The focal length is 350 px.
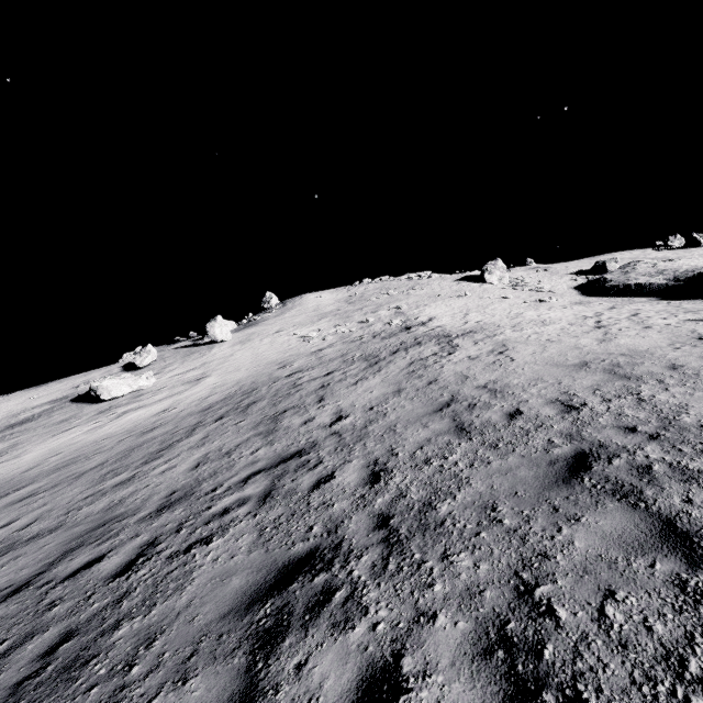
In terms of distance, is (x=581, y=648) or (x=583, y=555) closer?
(x=581, y=648)

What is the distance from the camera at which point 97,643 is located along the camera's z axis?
13.1 feet

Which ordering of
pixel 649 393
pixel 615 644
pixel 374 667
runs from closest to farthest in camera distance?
pixel 615 644, pixel 374 667, pixel 649 393

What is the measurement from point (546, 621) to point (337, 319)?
33.9 m

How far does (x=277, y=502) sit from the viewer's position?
20.6 feet

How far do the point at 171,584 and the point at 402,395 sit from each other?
7.37 meters

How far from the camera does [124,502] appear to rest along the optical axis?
8.62 metres

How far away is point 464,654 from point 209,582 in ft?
11.0

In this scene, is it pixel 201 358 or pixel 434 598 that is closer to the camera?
pixel 434 598

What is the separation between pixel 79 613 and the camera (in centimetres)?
470

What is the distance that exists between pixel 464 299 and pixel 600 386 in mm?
30935

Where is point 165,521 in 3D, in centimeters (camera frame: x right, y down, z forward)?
(-359, 327, 677)

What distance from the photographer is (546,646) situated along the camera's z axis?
257cm

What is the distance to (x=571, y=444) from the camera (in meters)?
5.54

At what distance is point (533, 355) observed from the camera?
38.8 ft

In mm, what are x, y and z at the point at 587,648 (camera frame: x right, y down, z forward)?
(1657, 2090, 2473)

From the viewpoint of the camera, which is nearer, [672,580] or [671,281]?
[672,580]

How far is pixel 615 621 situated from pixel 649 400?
17.6 feet

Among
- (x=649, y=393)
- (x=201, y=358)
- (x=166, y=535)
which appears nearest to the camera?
(x=166, y=535)

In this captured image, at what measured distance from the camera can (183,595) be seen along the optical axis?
4.41 m

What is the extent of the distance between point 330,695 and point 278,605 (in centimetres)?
128

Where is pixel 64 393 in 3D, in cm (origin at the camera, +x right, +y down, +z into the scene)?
(-2203, 324, 2695)

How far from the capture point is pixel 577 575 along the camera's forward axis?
3102 mm
